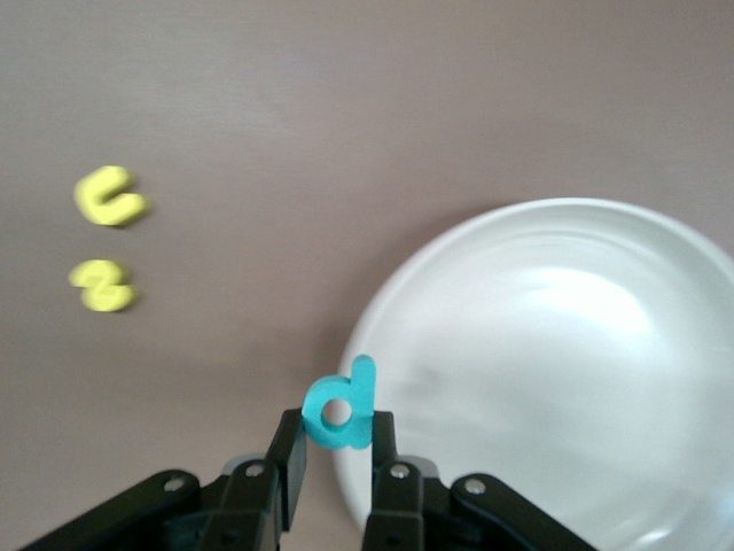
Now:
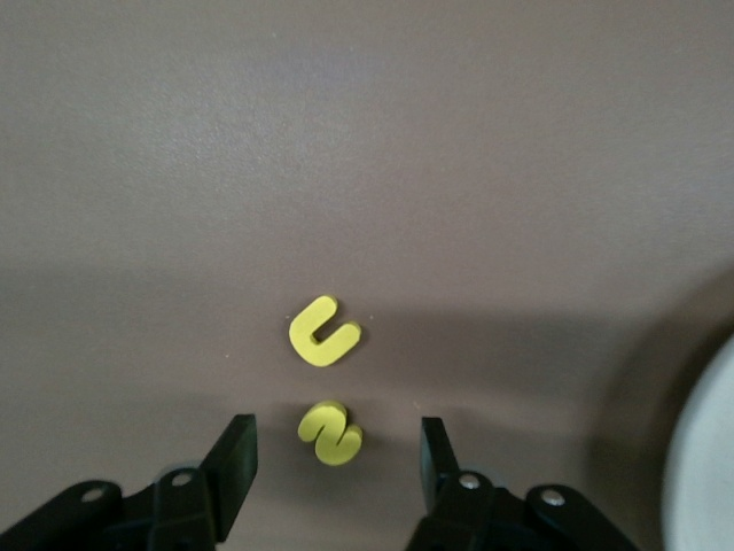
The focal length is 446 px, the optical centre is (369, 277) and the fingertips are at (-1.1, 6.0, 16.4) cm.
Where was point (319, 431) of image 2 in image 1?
[90, 282]
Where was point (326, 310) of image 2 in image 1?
[114, 178]
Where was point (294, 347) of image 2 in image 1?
[75, 202]
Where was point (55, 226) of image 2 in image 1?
out of view
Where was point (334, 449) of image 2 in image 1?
[102, 298]
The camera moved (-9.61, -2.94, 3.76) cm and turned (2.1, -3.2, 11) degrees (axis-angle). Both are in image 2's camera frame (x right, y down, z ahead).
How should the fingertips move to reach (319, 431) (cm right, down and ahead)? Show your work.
Same point in image 1: (90, 282)
Lens distortion: small
With the camera's turn undone = (90, 282) rotated by (-2.1, 3.2, -11) degrees = (130, 347)
Disparity in x = 130 - 319 = -189 px
Pixels from centre = 130 - 369 = -239 px
Depth = (focal length * move right - pixels from centre * move ahead) / disparity = (446 * (-9.61) - (-239) * 3.76) / (-189) = (-4286.06 - (-898.64)) / (-189) = -3387.42 / (-189) = 17.9 cm
Right of the camera = (x - centre x) * depth / focal length = (319 - 369) * 17.9 / 446 = -2.0 cm
Down from the camera = (y - centre y) * depth / focal length = (431 - 277) * 17.9 / 446 = 6.2 cm
Offset = (right, down, depth) - fingertips = (-2.0, 6.2, 17.9) - (-1.1, 6.0, 16.4) = (-0.9, 0.2, 1.5) cm
Between the fingers? maybe
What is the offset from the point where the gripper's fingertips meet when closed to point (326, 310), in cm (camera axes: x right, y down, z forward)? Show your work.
Same point in image 1: (114, 178)
Lens distortion: small
With the camera's turn undone = (114, 178) rotated by (-2.1, 3.2, -11) degrees = (135, 244)
Disparity in x = 135 - 326 = -191 px
Pixels from centre = 135 - 369 = -234 px
Depth = (focal length * move right - pixels from centre * move ahead) / disparity = (446 * (-9.61) - (-234) * 3.76) / (-191) = (-4286.06 - (-879.84)) / (-191) = -3406.22 / (-191) = 17.8 cm
Right of the camera = (x - centre x) * depth / focal length = (326 - 369) * 17.8 / 446 = -1.7 cm
Down from the camera = (y - centre y) * depth / focal length = (310 - 277) * 17.8 / 446 = 1.3 cm
Offset = (right, down, depth) - fingertips = (-1.7, 1.3, 17.8) - (-1.1, 6.0, 16.4) = (-0.6, -4.7, 1.4) cm
Between the fingers? no
